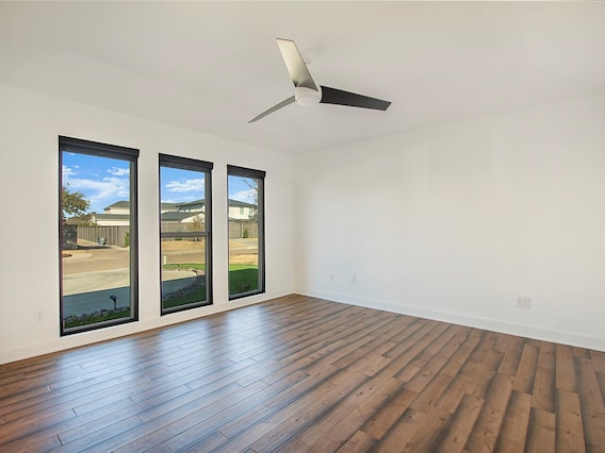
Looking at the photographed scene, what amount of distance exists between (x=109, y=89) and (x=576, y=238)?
5166 millimetres

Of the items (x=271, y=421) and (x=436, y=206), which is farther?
(x=436, y=206)

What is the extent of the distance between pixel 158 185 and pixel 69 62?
168cm

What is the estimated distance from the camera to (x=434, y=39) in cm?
242

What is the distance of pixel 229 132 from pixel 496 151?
3.53m

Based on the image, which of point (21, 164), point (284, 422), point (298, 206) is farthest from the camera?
point (298, 206)

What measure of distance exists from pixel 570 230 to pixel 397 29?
9.66ft

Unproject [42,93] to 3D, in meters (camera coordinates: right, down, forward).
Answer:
(-2.65, -1.36, 3.08)

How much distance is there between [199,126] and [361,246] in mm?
3053

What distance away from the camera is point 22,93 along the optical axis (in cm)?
297

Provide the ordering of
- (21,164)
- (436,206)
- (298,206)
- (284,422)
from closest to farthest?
1. (284,422)
2. (21,164)
3. (436,206)
4. (298,206)

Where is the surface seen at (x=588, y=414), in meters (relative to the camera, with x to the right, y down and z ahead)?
(1.98, 1.30, 2.27)

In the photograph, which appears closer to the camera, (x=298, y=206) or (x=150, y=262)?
(x=150, y=262)

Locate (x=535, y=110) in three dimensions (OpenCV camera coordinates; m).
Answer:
(2.66, -1.34, 3.73)

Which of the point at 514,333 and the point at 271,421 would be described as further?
the point at 514,333

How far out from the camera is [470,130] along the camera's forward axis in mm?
4153

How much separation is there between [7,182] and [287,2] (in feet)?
9.98

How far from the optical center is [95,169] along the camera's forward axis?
11.8 feet

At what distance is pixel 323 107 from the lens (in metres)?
3.77

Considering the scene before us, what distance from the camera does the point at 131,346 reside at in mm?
3323

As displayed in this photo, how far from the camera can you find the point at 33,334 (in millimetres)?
3023

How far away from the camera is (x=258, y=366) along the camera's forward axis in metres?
2.88

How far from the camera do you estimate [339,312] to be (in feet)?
15.6
